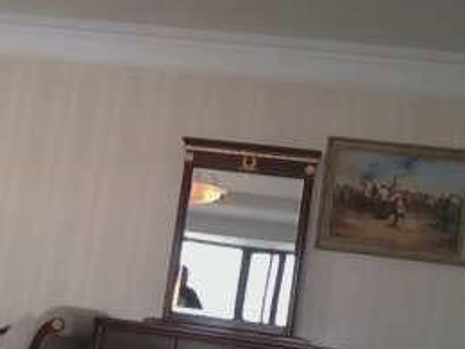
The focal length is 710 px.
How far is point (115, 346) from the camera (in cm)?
334.3
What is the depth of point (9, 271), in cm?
393.3
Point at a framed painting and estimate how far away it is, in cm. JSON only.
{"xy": [397, 201], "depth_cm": 371.5}
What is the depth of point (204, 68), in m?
3.90
